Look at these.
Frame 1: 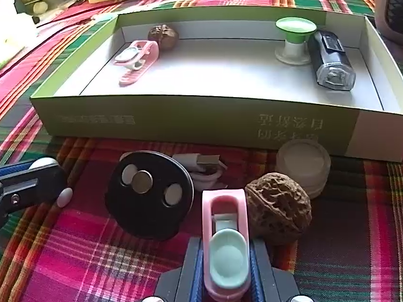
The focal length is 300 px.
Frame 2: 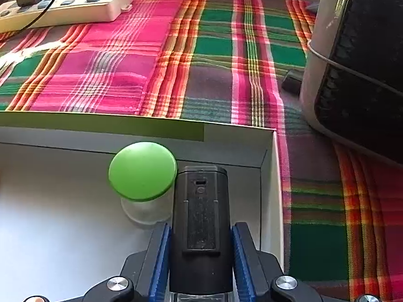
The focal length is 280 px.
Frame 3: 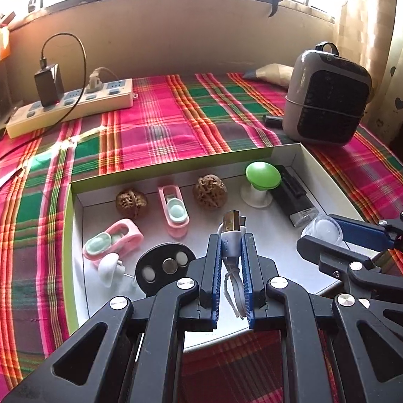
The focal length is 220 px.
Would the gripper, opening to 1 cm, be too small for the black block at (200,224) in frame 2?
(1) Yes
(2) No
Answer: (1) Yes
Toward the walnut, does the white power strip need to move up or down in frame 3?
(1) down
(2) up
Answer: (1) down
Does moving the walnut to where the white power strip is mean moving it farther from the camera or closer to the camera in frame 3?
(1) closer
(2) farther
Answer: (2) farther
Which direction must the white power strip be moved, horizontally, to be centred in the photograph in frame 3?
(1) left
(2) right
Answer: (2) right
